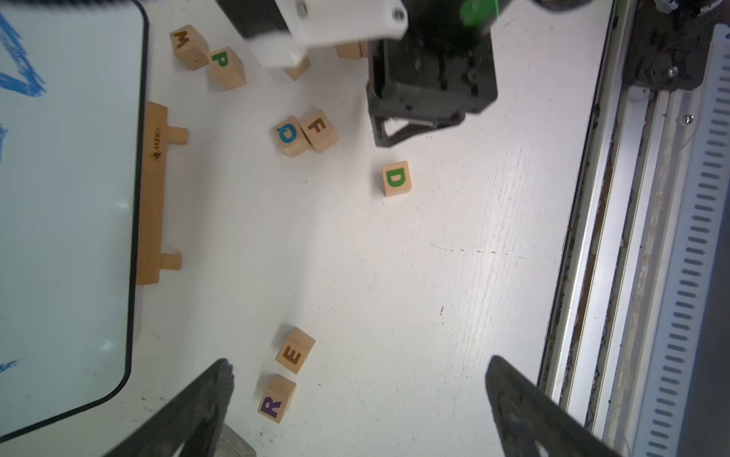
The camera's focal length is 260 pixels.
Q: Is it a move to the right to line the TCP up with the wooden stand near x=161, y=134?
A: no
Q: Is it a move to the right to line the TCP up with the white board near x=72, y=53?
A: no
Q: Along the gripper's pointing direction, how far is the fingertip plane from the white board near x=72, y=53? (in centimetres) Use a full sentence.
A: Depth-wise, along the approach, the white board near x=72, y=53 lies in front of the fingers by 21.4 cm.
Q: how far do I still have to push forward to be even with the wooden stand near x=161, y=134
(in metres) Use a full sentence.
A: Moving straight along its axis, the tool tip reaches the level of the wooden stand near x=161, y=134 after 0.244 m.
